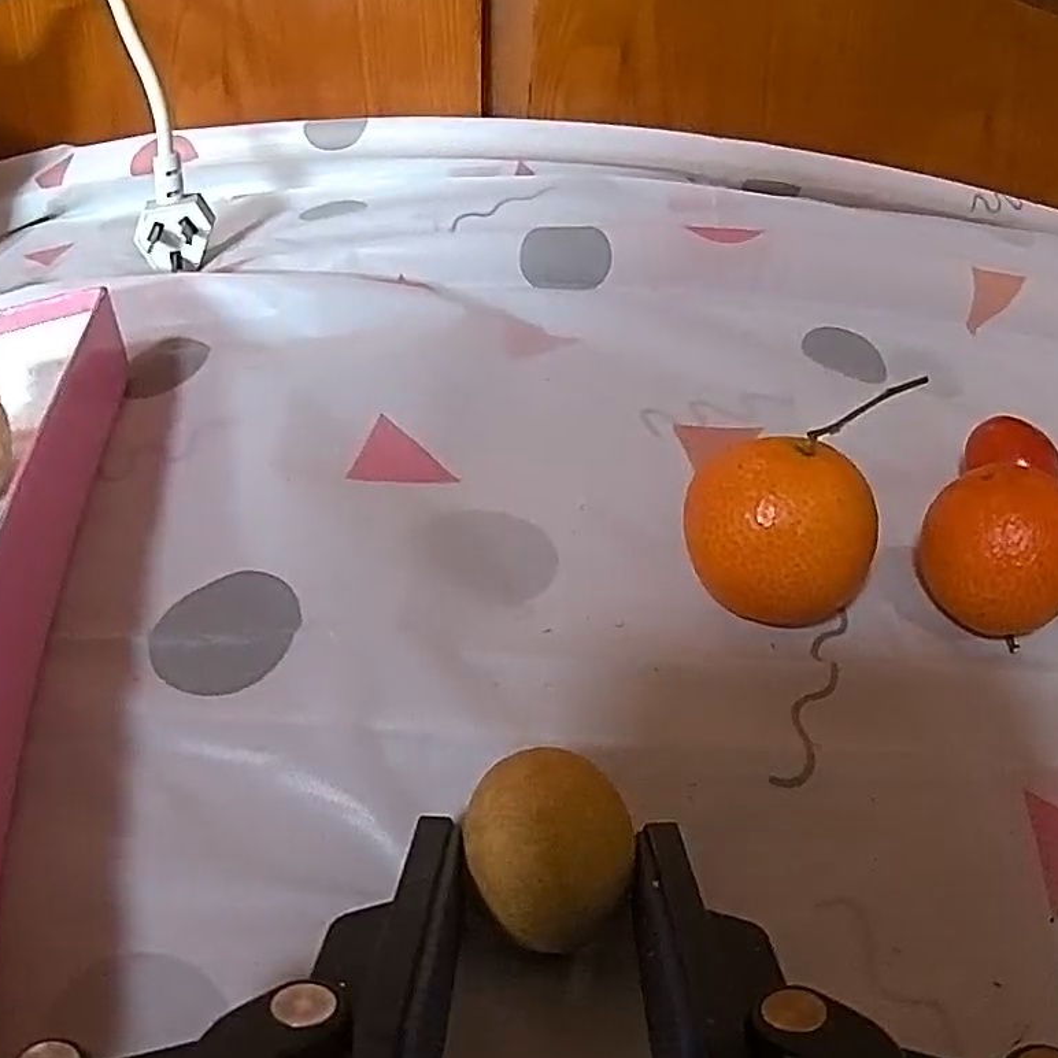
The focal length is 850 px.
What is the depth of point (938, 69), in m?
0.33
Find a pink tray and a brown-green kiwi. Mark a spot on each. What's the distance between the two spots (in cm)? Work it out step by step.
Pink tray: at (3, 713), depth ≈ 11.8 cm
Brown-green kiwi: at (547, 866), depth ≈ 10.4 cm
Difference in the image plane ≈ 9.1 cm
Depth difference = 11.8 − 10.4 = 1.4 cm
Total distance = √(difference in the image plane² + depth difference²) = √(9.1² + 1.4²) = 9.2 cm
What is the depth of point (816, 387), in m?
0.24
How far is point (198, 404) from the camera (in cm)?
20.6
